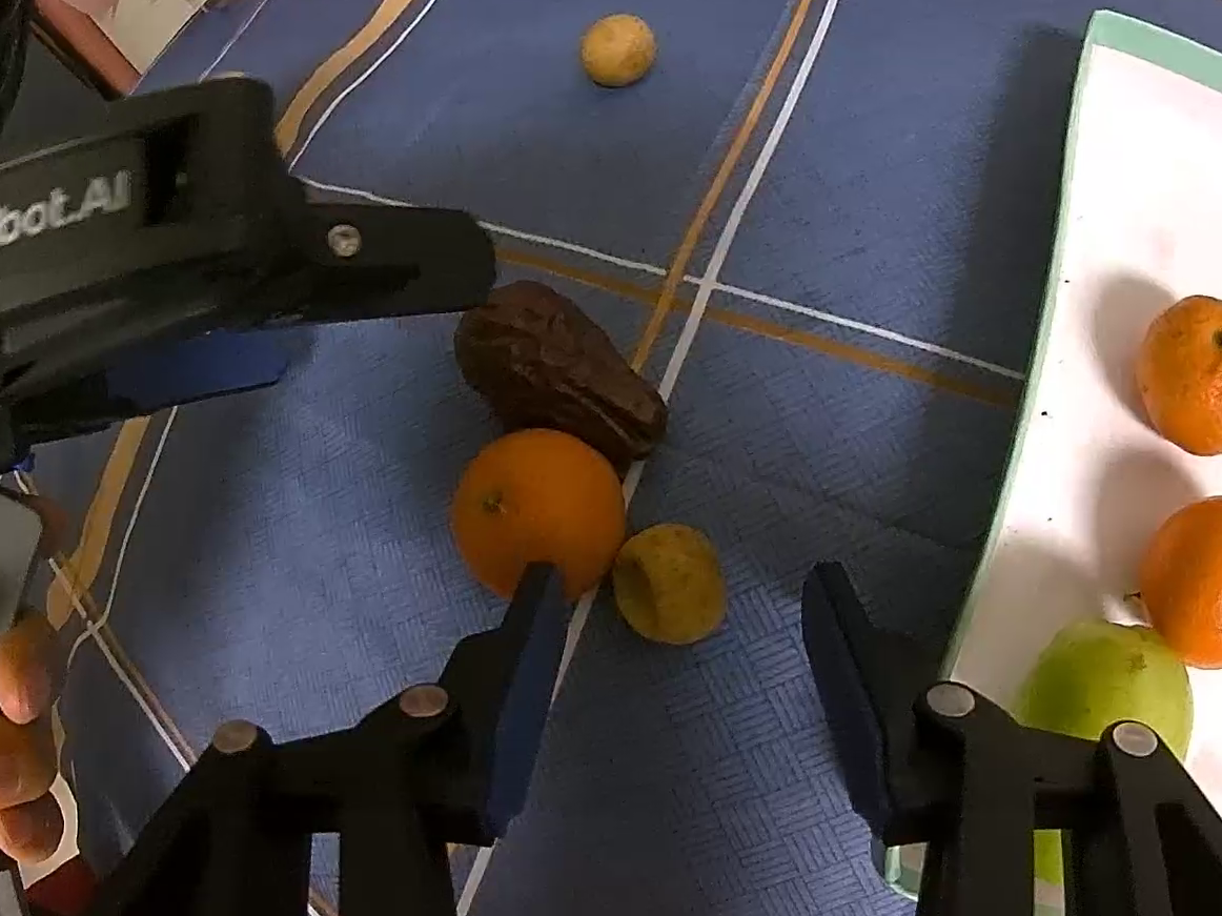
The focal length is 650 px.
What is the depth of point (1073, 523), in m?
0.12
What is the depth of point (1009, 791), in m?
0.06
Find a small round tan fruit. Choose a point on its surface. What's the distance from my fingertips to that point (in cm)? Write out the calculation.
Where the fingertips would meet: at (683, 590), depth ≈ 12.9 cm
Small round tan fruit: at (667, 575), depth ≈ 12.5 cm
Forward = object depth − fingertip depth = 12.5 − 12.9 = -0.4 cm
Right of the fingertips ≈ -0.3 cm
Down from the fingertips ≈ -0.4 cm
Straight-line distance = √(forward² + right² + down²) = √((-0.4)² + (-0.3)² + (-0.4)²) = 0.6 cm
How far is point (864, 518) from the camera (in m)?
0.14
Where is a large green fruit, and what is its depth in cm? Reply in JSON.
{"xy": [1099, 675], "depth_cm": 8.6}
